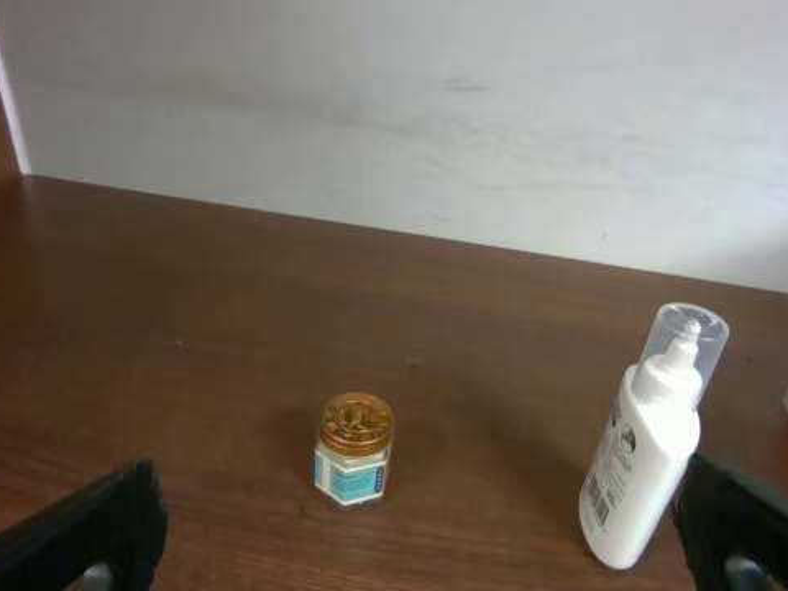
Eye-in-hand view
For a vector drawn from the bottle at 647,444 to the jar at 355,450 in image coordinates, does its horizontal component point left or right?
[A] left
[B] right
[A]
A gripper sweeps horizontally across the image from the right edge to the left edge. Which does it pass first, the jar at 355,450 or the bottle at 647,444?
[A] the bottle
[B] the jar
[A]
